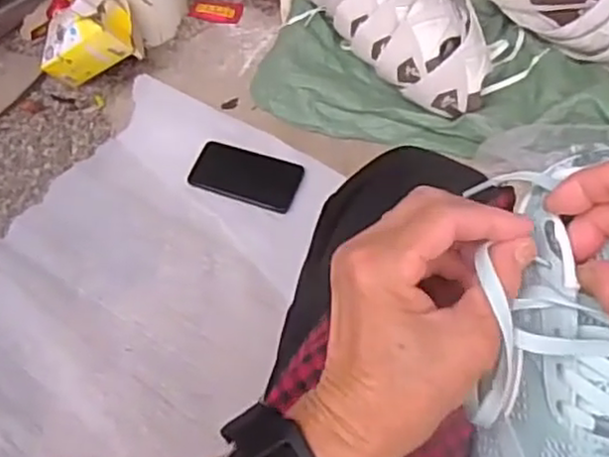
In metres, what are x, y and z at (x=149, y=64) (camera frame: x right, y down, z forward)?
(-0.259, -0.274, 1.091)

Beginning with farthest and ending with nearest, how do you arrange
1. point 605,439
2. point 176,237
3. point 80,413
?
point 176,237 → point 80,413 → point 605,439

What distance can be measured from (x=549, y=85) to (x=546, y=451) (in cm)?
66.9

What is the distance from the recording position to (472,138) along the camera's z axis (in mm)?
904

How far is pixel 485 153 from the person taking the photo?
864 mm

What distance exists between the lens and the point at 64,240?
0.942m

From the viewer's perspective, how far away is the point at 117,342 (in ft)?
2.855

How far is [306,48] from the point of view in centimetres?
98.1

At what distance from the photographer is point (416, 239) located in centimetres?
30.6

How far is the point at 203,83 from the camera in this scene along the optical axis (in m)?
1.049

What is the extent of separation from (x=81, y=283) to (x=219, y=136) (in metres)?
0.275

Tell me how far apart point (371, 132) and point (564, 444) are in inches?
25.03

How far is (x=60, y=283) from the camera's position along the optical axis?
2.973 feet

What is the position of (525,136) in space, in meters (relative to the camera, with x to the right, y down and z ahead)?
(0.273, -0.118, 0.844)

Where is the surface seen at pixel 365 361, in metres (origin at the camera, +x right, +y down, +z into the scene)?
(0.026, 0.055, 0.312)

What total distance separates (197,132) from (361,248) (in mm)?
719

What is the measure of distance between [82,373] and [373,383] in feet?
2.059

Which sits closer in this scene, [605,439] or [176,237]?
[605,439]

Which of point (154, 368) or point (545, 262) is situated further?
point (154, 368)

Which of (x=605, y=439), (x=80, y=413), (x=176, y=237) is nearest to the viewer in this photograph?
(x=605, y=439)

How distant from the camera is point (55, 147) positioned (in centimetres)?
104.3

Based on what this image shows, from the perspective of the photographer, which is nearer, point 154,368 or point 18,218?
point 154,368

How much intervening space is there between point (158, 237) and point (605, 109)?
60.5cm
